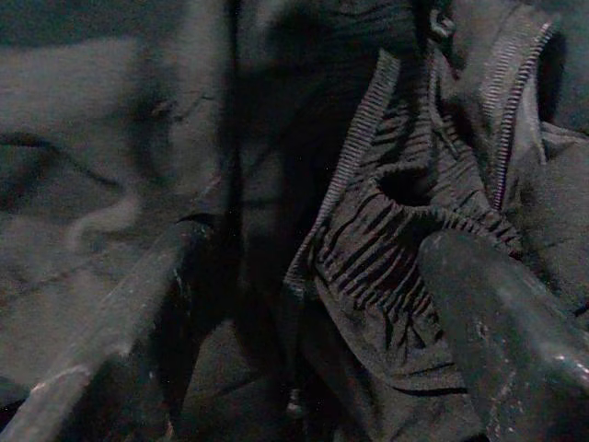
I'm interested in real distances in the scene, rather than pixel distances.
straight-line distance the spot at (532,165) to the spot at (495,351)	5.8 centimetres
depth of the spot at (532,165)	9.9 centimetres
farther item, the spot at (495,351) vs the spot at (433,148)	the spot at (433,148)
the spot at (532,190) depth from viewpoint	10.0 centimetres
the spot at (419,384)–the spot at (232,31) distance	10.1 centimetres
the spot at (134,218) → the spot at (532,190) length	10.5 centimetres
